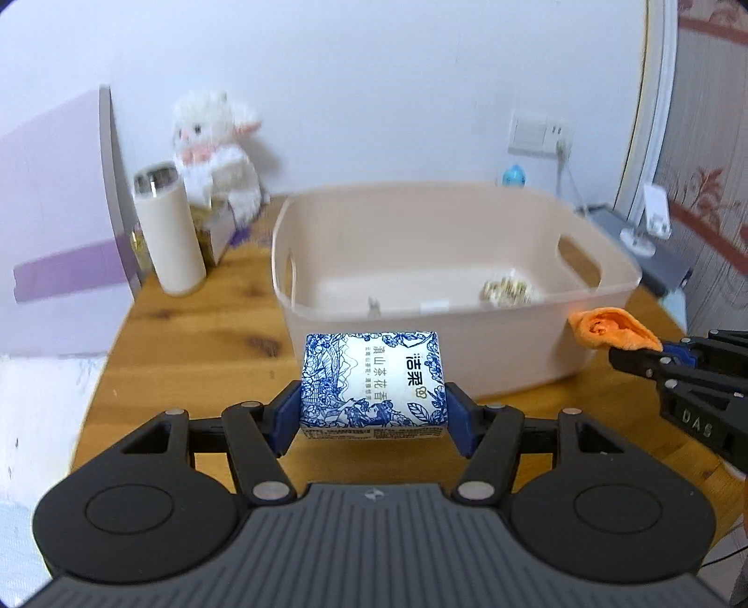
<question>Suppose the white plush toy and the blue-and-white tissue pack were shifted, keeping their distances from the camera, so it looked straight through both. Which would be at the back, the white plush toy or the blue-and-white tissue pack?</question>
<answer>The white plush toy</answer>
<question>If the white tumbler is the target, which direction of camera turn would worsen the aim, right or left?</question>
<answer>Right</answer>
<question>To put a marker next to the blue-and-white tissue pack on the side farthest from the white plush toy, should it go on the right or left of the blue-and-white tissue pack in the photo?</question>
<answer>Right</answer>
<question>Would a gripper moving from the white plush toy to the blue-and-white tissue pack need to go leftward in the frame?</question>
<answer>No</answer>
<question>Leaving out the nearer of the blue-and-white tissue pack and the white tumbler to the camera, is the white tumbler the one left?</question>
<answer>Yes</answer>
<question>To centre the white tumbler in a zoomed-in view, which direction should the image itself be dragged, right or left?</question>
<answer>Right</answer>
